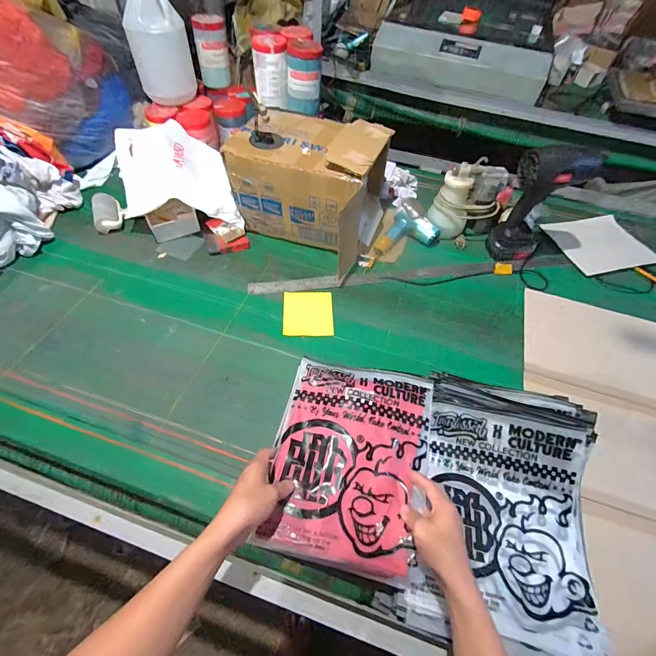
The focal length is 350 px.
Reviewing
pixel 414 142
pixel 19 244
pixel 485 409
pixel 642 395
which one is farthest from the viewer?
pixel 414 142

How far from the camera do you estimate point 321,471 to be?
532 mm

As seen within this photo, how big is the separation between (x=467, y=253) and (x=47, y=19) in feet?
4.183

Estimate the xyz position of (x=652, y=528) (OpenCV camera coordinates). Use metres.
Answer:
(0.544, 0.335, 0.583)

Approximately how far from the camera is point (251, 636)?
112.0 centimetres

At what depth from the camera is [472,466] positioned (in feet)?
1.981

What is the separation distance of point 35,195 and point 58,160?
0.579ft

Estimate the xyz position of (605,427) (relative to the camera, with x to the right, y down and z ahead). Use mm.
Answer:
(543, 194, 684)

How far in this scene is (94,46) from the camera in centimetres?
103.9

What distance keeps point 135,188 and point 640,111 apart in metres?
1.850

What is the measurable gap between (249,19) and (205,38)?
1407mm

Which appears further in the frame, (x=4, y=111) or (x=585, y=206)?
(x=585, y=206)

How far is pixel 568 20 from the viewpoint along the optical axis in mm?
1914

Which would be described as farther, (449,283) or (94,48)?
(94,48)

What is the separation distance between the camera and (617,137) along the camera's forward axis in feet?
4.693

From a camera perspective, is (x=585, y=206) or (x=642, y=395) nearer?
(x=642, y=395)

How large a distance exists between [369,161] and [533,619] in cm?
85.4

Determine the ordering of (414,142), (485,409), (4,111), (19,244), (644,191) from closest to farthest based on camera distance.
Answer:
(485,409), (19,244), (4,111), (644,191), (414,142)

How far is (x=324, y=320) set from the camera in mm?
805

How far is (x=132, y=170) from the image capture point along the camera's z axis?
2.961ft

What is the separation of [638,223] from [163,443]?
141.9cm

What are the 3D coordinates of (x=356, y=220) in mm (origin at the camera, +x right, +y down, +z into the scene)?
(65, -250, 811)

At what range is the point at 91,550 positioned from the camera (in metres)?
1.256
